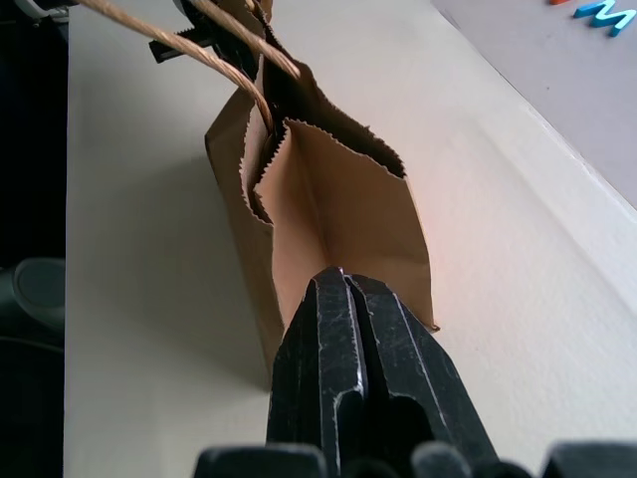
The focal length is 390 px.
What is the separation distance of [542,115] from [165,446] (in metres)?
0.337

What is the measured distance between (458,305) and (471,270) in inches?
1.02

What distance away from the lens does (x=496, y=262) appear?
0.242 metres

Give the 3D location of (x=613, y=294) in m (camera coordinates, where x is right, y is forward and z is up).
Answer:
(0.172, 0.222, -0.031)

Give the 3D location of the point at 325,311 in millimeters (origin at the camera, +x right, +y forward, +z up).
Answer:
(2, 71, -13)

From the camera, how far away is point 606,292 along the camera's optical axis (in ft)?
0.732

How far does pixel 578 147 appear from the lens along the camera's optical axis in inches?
11.04

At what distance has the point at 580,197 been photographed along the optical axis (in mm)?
258

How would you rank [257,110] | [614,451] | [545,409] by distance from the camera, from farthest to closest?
[545,409], [257,110], [614,451]

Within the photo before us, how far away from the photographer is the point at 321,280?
8.1 centimetres

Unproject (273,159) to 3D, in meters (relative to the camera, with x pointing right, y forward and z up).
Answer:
(-0.015, 0.143, 0.029)

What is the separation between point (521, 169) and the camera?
0.901 ft

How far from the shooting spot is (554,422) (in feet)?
0.625

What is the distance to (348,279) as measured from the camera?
3.33 inches

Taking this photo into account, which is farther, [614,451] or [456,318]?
[456,318]

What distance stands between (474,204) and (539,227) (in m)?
0.042

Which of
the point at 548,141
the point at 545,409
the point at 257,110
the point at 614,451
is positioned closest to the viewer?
the point at 614,451

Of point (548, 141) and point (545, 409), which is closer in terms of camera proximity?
point (545, 409)

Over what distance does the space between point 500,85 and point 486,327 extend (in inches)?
8.39

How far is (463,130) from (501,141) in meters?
0.028

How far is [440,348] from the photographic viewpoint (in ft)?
0.225

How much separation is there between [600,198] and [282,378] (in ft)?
0.916
